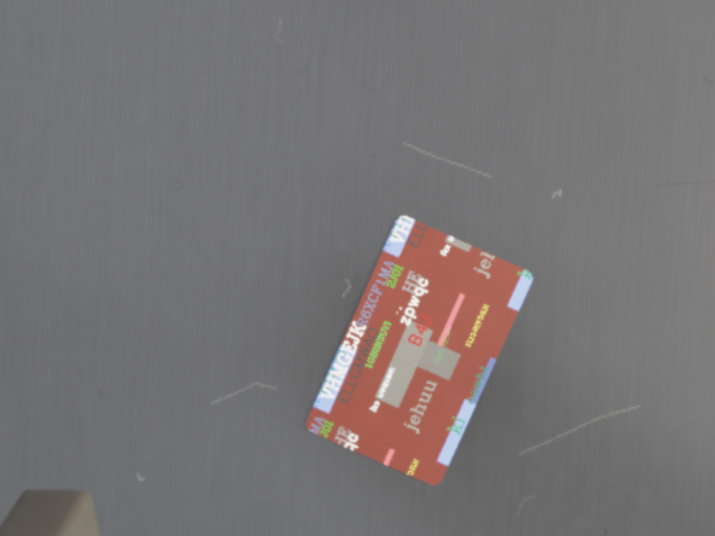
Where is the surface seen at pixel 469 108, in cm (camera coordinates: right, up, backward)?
(4.1, 5.7, -31.8)

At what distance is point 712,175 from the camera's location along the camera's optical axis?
31.5cm

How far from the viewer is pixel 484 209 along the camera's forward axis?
31.9cm

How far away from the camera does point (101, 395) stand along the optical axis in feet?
1.072

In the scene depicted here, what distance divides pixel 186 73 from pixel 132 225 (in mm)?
58

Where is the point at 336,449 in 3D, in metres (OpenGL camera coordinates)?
(-0.008, -0.067, -0.323)

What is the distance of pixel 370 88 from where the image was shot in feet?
1.049

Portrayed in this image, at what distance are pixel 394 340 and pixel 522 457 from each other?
0.064 meters

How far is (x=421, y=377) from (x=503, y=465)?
0.045m

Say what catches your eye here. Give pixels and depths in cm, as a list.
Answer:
- card (418, 350): 32.0 cm

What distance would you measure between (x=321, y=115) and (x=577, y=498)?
6.63 inches

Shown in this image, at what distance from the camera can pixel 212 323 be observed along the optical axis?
32.4cm

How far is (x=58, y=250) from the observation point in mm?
326

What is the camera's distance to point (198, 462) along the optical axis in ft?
1.068

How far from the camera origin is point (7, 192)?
0.327 metres
